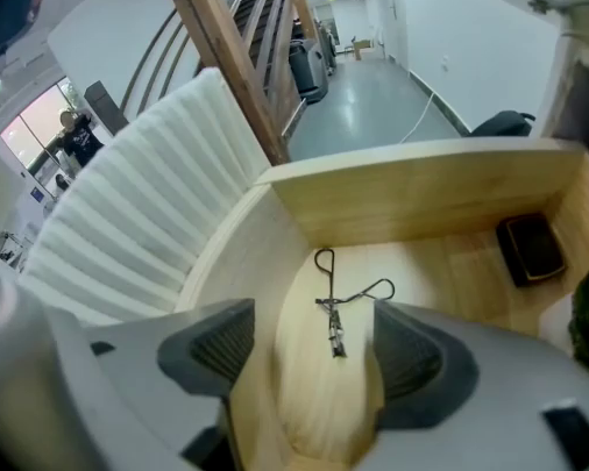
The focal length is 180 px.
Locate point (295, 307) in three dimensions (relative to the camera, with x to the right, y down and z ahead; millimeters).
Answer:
(0, 69, 164)

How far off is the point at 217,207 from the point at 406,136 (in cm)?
137.5

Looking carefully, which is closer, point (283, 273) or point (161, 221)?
point (161, 221)

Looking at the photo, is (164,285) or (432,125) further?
(432,125)

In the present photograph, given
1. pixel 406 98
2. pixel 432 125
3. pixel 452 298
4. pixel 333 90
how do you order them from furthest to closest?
pixel 333 90
pixel 406 98
pixel 432 125
pixel 452 298

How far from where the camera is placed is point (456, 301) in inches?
4.44

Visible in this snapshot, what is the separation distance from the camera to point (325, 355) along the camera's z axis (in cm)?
13.6

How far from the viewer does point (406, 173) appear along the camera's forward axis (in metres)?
0.086

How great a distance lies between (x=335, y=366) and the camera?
12.9 centimetres

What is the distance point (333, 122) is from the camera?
1.346m

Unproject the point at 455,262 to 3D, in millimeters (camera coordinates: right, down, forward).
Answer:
(149, 30, 126)

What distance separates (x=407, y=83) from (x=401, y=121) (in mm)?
1160

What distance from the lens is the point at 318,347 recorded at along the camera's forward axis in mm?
141

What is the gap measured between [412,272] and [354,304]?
0.061 meters

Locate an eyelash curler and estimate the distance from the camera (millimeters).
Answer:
[332, 309], 150 millimeters

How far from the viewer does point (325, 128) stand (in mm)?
1337

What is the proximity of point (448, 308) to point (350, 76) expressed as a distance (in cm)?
326.4

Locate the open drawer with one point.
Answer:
(431, 192)

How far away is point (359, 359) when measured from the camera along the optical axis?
0.411 feet
